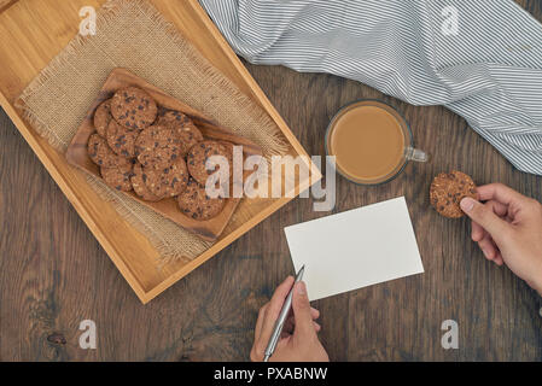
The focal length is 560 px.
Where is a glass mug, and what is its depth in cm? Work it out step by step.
Location: (371, 142)
Endpoints: (327, 127), (426, 161)
Size in pixels = √((426 - 327)² + (161 - 127)²) = 105 px
Real size ≈ 12.3 cm
Depth = focal length × real size / size in pixels = 560 × 12.3 / 105 = 65.6 cm
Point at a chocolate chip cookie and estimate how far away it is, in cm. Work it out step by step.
Location: (450, 193)
Endpoints: (437, 211), (465, 174)
Size in pixels = √((465 - 437)² + (211 - 174)²) = 46 px
Real size ≈ 5.5 cm
Depth = focal length × real size / size in pixels = 560 × 5.5 / 46 = 67.0 cm
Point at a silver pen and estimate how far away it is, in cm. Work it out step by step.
Location: (281, 319)
Endpoints: (264, 361), (303, 265)
Size in pixels = √((303 - 264)² + (361 - 265)²) = 104 px
Real size ≈ 11.6 cm
Depth = focal length × real size / size in pixels = 560 × 11.6 / 104 = 62.5 cm
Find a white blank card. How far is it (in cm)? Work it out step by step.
Location: (355, 249)
Endpoints: (293, 262), (414, 235)
Size in pixels = √((414 - 293)² + (262 - 235)²) = 124 px
Real size ≈ 14.9 cm
Depth = focal length × real size / size in pixels = 560 × 14.9 / 124 = 67.3 cm
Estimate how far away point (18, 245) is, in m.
0.676
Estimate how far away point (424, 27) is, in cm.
63.9
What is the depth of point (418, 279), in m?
0.682
